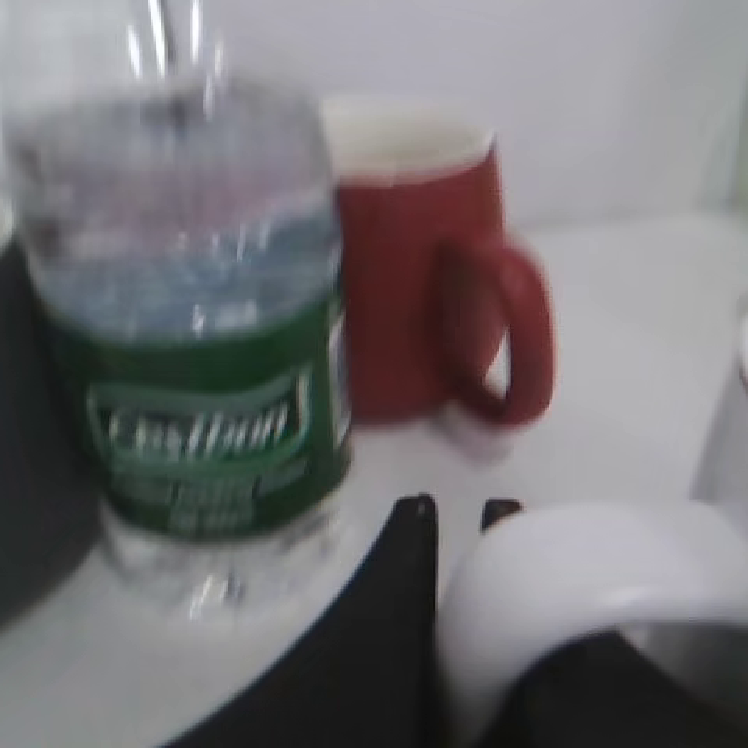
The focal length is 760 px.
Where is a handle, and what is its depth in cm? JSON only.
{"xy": [535, 603], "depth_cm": 6.9}
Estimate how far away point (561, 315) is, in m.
0.299
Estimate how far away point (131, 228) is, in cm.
12.9
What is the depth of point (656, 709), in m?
0.066
